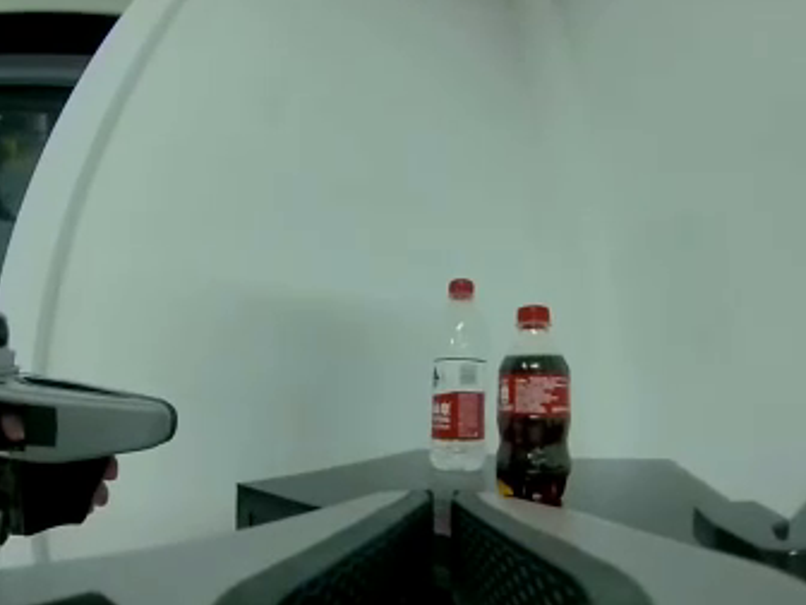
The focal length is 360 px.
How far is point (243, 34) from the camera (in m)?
0.597
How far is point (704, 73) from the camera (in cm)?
52.9
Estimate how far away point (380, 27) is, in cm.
75.9
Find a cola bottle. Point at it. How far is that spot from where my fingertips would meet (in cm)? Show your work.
Where the fingertips would meet: pixel (422, 491), depth ≈ 10.7 cm
Cola bottle: pixel (536, 406), depth ≈ 26.9 cm
Forward = object depth - fingertip depth = 26.9 - 10.7 = 16.2 cm
Right of the fingertips ≈ 7.7 cm
Down from the fingertips ≈ 1.3 cm
Distance = √(forward² + right² + down²) = √(16.2² + 7.7² + 1.3²) = 18.0 cm
